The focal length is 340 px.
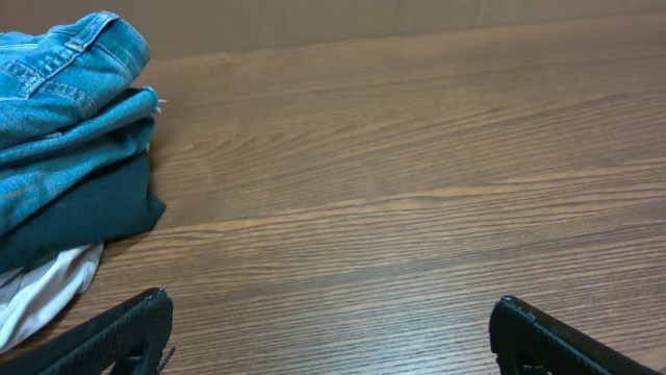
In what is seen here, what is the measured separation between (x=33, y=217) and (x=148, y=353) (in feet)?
0.698

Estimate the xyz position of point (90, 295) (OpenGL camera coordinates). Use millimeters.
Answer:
(-185, -81, -253)

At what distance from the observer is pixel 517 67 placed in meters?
0.495

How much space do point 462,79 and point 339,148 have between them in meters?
0.229

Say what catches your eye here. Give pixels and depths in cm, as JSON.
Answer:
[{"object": "jeans", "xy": [62, 95], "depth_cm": 23.9}]

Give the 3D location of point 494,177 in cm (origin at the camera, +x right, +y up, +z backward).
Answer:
(15.8, 1.1, -33.1)

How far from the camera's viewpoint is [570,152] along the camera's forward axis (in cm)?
35.3

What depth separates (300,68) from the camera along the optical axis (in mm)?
513

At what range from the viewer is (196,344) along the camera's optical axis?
0.740 ft

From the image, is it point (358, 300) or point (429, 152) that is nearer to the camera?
point (358, 300)

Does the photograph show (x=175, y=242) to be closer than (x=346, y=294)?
No

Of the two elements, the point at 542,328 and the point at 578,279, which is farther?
the point at 578,279

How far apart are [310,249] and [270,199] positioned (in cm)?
7.0

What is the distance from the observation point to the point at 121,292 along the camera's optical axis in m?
0.255

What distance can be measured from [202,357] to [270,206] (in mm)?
135

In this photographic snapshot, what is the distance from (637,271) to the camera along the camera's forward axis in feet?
0.832

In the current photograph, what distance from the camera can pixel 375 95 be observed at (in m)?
0.450

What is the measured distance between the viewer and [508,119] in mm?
400
